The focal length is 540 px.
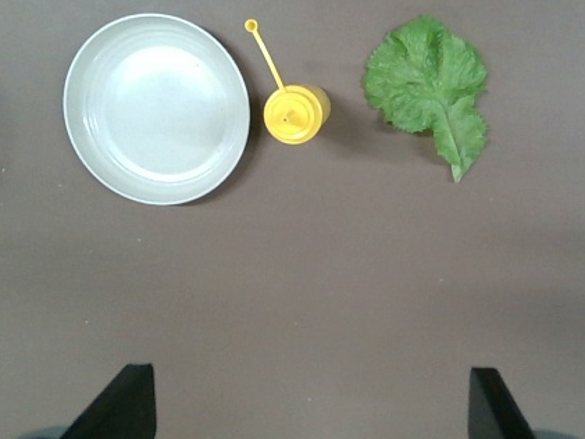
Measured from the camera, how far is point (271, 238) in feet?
2.00

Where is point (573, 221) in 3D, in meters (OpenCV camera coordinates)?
(0.303, 0.003, 0.552)

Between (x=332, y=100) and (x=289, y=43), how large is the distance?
7.4 centimetres

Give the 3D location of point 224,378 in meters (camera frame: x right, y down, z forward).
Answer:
(-0.078, 0.187, 0.660)

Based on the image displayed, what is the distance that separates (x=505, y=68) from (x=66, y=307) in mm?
565

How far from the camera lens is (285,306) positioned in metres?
0.63

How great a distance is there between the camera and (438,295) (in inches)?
23.43

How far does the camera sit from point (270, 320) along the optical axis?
0.63m

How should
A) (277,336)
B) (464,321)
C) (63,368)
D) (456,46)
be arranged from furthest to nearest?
(63,368), (277,336), (464,321), (456,46)

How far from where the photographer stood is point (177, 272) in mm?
637

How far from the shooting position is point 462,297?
1.941 feet

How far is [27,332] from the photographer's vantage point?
2.246ft

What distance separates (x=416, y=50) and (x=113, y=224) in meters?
0.39

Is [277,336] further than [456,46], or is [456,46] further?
[277,336]

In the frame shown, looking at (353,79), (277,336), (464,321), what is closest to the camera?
(353,79)

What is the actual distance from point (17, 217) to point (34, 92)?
5.72 inches

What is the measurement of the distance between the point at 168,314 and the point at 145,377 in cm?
51.3

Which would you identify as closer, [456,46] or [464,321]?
[456,46]

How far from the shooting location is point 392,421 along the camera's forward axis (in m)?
0.64

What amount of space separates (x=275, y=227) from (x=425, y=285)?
7.07 inches

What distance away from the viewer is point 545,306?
57.9 centimetres

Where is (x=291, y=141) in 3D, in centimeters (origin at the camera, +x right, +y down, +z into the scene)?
(0.0, -6.3, 43.4)

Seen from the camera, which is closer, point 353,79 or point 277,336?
point 353,79
